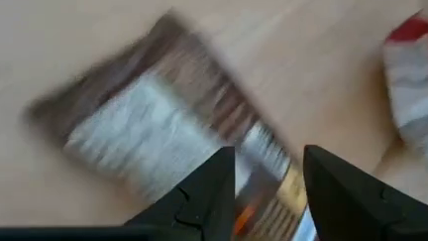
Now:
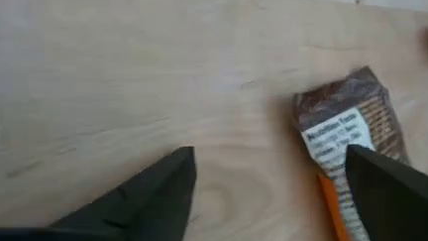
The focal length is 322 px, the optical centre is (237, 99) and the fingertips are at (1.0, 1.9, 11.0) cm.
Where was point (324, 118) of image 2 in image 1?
[90, 112]
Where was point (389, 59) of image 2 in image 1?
out of view
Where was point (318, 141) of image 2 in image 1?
[89, 145]
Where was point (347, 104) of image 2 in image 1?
[131, 79]
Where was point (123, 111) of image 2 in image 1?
out of view
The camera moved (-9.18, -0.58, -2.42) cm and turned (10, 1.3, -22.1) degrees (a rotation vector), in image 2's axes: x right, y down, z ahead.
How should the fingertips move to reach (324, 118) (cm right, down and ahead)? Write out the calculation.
Match in image 1: (90, 112)
Lens distortion: small
Without the rotation = (90, 112) rotated by (-10, -1.3, 22.1) degrees = (75, 109)
Disparity in x = 75 - 324 = -249 px
Pixels from centre = 75 - 237 = -162 px
Depth = (focal length * move right - pixels from centre * move ahead) / disparity = (322 * (-9.18) - (-162) * (-2.42)) / (-249) = (-2955.96 - 392.04) / (-249) = -3348 / (-249) = 13.4 cm
Right of the camera = (x - centre x) * depth / focal length = (324 - 237) * 13.4 / 322 = 3.6 cm
Down from the camera = (y - centre y) * depth / focal length = (118 - 99) * 13.4 / 322 = 0.8 cm
Offset = (right, down, depth) - fingertips = (3.6, 0.8, 13.4) - (1.0, 1.9, 11.0) = (2.6, -1.1, 2.4) cm
Would the fingertips close on that exact spot? no
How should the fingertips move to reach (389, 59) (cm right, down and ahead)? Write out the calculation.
Match in image 1: out of view, so can't triangulate
Depth ≈ 20.1 cm
Right of the camera = (x - centre x) * depth / focal length = (389 - 237) * 20.1 / 322 = 9.5 cm
Down from the camera = (y - centre y) * depth / focal length = (59 - 99) * 20.1 / 322 = -2.5 cm
Offset = (right, down, depth) - fingertips = (9.5, -2.5, 20.1) - (1.0, 1.9, 11.0) = (8.5, -4.4, 9.1) cm
Would the fingertips close on that exact spot? no
